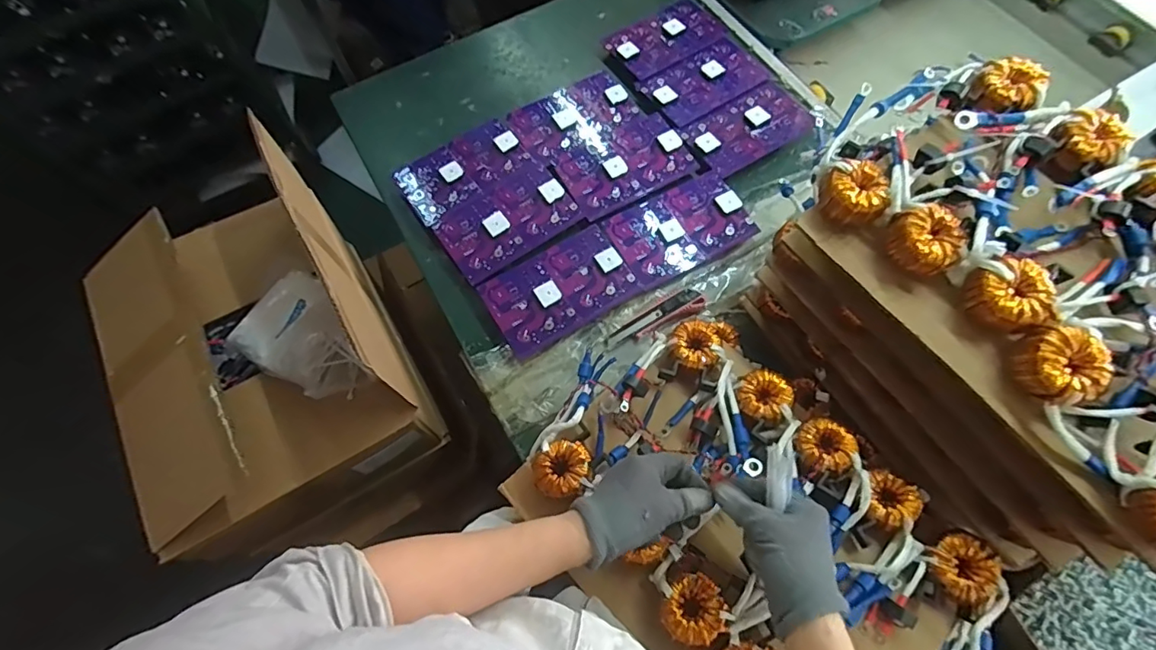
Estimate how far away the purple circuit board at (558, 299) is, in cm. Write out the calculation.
Edge pixels: (498, 328), (621, 254)
Actual size ≈ 20.3 cm
Size in the image = √((621 − 498)² + (328 − 254)²) = 144 px
Focal length ≈ 510 px
Depth = focal length × actual size ÷ size in the image = 510 × 20.3 ÷ 144 = 71.9 cm
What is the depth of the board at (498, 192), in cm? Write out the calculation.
Edge pixels: (434, 234), (547, 164)
Actual size ≈ 20.7 cm
Size in the image = √((547 − 434)² + (234 − 164)²) = 133 px
Depth = focal length × actual size ÷ size in the image = 510 × 20.7 ÷ 133 = 79.4 cm
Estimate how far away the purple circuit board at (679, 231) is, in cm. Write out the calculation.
Edge pixels: (622, 259), (741, 202)
Actual size ≈ 19.4 cm
Size in the image = √((741 − 622)² + (259 − 202)²) = 132 px
Depth = focal length × actual size ÷ size in the image = 510 × 19.4 ÷ 132 = 75.0 cm
